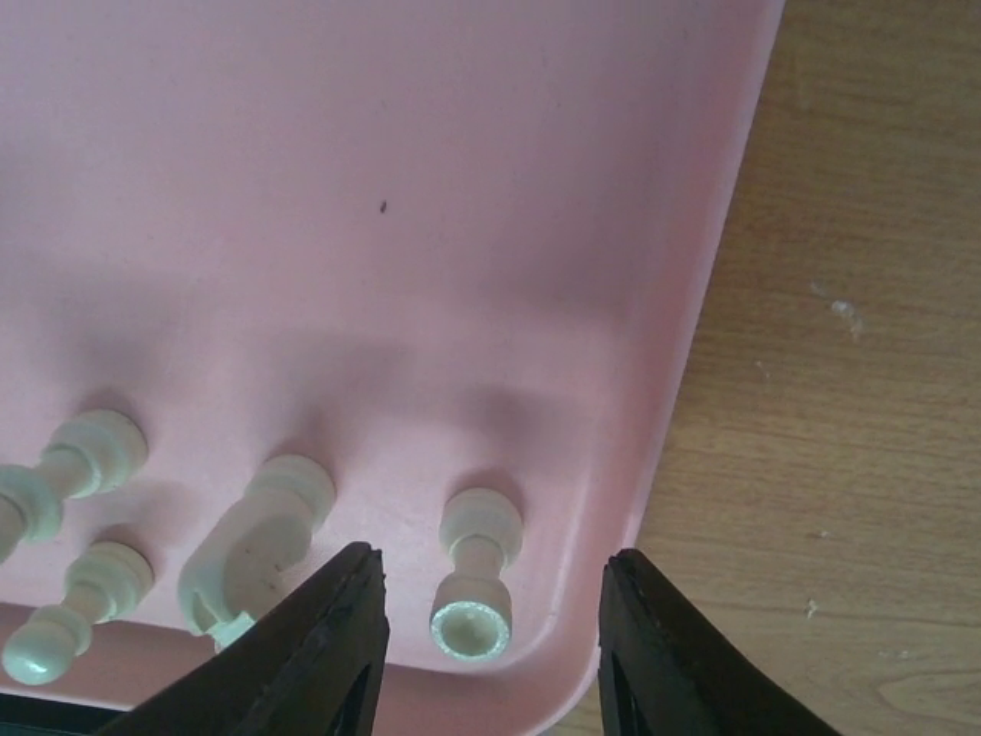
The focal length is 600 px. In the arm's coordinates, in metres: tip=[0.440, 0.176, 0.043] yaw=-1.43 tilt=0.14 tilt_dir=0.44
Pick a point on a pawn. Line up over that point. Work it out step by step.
Pawn: pixel (482, 529)
Spot straight below the gripper: (498, 575)
Gap right in the image ≈ -0.005 m
Gap up in the image ≈ -0.003 m
Image right, in the arm's axes = (cos(yaw), sin(yaw)) = (cos(-1.43), sin(-1.43)) = (0.140, -0.990)
Image up, in the arm's axes = (-sin(yaw), cos(yaw)) = (0.990, 0.140)
Move = gap right × image right + gap up × image up = -0.005 × (0.140, -0.990) + (-0.003) × (0.990, 0.140) = (-0.004, 0.005) m
New position = tip + move = (0.440, 0.176) + (-0.004, 0.005) = (0.436, 0.181) m
Length of the move = √((-0.004)² + 0.005²) = 0.006 m
Already lined up (within 0.02 m)? 0.006 < 0.02, so yes
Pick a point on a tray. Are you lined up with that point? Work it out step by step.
Tray: pixel (393, 241)
Spot straight below the gripper: (498, 575)
Gap right in the image ≈ -0.020 m
Gap up in the image ≈ 0.049 m
Image right, in the arm's axes = (cos(yaw), sin(yaw)) = (cos(-1.43), sin(-1.43)) = (0.140, -0.990)
Image up, in the arm's axes = (-sin(yaw), cos(yaw)) = (0.990, 0.140)
Move = gap right × image right + gap up × image up = -0.020 × (0.140, -0.990) + 0.049 × (0.990, 0.140) = (0.046, 0.027) m
New position = tip + move = (0.440, 0.176) + (0.046, 0.027) = (0.486, 0.203) m
Length of the move = √(0.046² + 0.027²) = 0.053 m
Lined up (within 0.02 m)? 0.053 ≥ 0.02, so no
